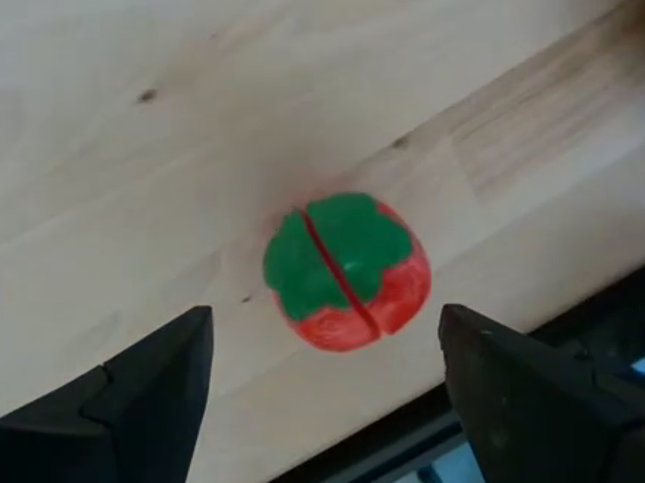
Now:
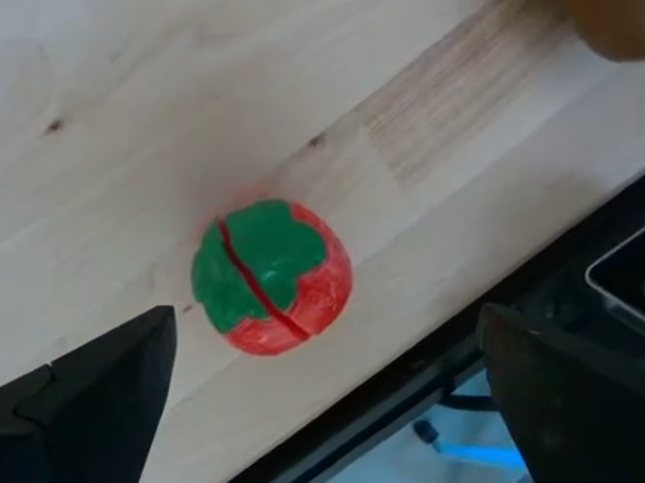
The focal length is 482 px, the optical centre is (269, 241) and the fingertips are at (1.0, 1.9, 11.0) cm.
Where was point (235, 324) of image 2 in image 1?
[311, 312]
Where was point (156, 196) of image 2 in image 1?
[234, 179]
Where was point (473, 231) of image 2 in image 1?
[545, 255]
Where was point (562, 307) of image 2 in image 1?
[630, 346]
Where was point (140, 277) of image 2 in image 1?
[204, 261]
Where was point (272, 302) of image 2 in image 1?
[353, 293]
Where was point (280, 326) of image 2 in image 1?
[359, 319]
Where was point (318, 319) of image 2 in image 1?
[395, 317]
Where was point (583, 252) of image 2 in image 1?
out of view
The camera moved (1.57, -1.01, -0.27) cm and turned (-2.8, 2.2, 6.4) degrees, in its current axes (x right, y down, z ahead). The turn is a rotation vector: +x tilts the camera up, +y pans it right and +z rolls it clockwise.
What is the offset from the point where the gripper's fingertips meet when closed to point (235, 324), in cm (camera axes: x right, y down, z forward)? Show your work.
In image 1: (311, 312)
Lens distortion: small
With the camera's turn undone = (311, 312) rotated by (2.8, -2.2, -6.4) degrees = (299, 284)
Shift in x = 299 - 235 = 64 px
Pixels from centre = 299 - 269 = 30 px
Depth = (focal length * move right - pixels from centre * move ahead) / shift = (482 * 1.57 - 30 * (-0.27)) / 64 = (756.74 - (-8.1)) / 64 = 764.84 / 64 = 12.0 cm
Right of the camera = (x - centre x) * depth / focal length = (235 - 269) * 12.0 / 482 = -0.8 cm
Down from the camera = (y - centre y) * depth / focal length = (324 - 241) * 12.0 / 482 = 2.1 cm
Offset = (right, down, depth) - fingertips = (-0.8, 2.1, 12.0) - (1.0, 1.9, 11.0) = (-1.8, 0.2, 1.0) cm
Between the fingers? maybe
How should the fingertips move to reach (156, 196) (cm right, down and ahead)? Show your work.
In image 1: (234, 179)
Lens distortion: small
With the camera's turn undone = (234, 179) rotated by (2.8, -2.2, -6.4) degrees = (207, 160)
Shift in x = 207 - 156 = 51 px
Pixels from centre = 207 - 269 = -62 px
Depth = (focal length * move right - pixels from centre * move ahead) / shift = (482 * 1.57 - (-62) * (-0.27)) / 51 = (756.74 - 16.74) / 51 = 740 / 51 = 14.5 cm
Right of the camera = (x - centre x) * depth / focal length = (156 - 269) * 14.5 / 482 = -3.4 cm
Down from the camera = (y - centre y) * depth / focal length = (196 - 241) * 14.5 / 482 = -1.4 cm
Offset = (right, down, depth) - fingertips = (-3.4, -1.4, 14.5) - (1.0, 1.9, 11.0) = (-4.4, -3.3, 3.5) cm
Between the fingers? no
